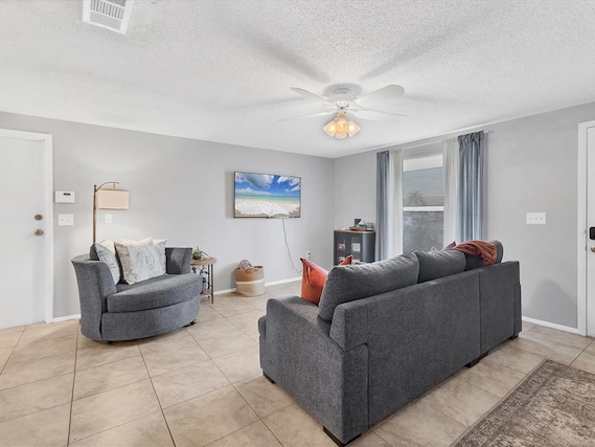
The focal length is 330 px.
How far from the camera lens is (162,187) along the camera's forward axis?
4428 millimetres

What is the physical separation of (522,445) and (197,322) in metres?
3.06

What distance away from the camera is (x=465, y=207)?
4.06 metres

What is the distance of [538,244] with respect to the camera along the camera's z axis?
3533 millimetres

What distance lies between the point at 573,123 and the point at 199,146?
4479 mm

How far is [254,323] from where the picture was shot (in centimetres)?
365

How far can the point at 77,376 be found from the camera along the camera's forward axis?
8.42ft

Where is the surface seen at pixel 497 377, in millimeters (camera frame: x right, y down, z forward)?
(1527, 1174, 2448)

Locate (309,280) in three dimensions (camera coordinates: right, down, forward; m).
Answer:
(0.08, 0.40, 2.31)

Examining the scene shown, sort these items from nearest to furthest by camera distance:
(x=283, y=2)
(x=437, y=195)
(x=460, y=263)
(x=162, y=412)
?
(x=283, y=2), (x=162, y=412), (x=460, y=263), (x=437, y=195)

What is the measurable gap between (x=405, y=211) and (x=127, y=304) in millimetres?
3912

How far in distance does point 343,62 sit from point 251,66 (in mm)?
689

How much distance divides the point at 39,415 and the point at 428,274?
2.73 meters

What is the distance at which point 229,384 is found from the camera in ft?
7.92

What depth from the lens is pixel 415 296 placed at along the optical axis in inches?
82.6

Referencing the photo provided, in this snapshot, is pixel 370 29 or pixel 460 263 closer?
pixel 370 29

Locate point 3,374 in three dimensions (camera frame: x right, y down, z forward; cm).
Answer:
(-229, 117, 261)

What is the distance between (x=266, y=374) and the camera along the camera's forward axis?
2.48 meters

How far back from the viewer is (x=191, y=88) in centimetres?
287

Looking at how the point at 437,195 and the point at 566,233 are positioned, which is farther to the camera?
the point at 437,195

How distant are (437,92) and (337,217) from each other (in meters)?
3.48

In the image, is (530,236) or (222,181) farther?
(222,181)

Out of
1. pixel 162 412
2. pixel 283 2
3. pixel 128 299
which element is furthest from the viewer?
pixel 128 299
